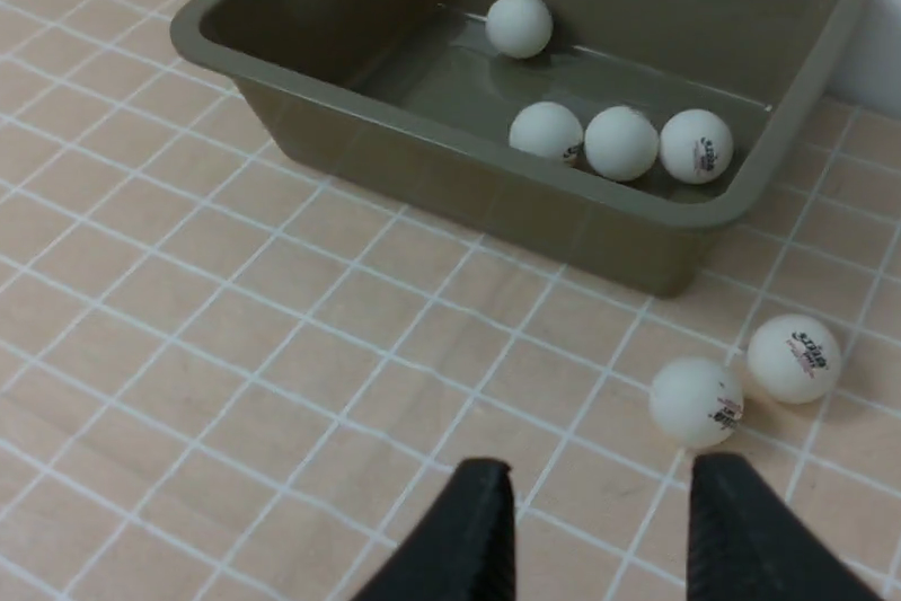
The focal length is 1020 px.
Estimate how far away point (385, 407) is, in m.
0.466
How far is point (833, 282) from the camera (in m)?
0.514
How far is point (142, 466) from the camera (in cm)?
44.9
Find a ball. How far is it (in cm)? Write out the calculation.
Position in the image: (793, 352)
Endpoints: (764, 324), (826, 391)
Span in the image = √((826 - 764)² + (391 - 324)²) = 91 px
Physical span ≈ 3.9 cm
Distance = focal length × physical span / span in the image = 1020 × 3.9 / 91 = 43.7 cm
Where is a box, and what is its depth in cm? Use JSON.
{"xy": [708, 14], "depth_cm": 59.4}
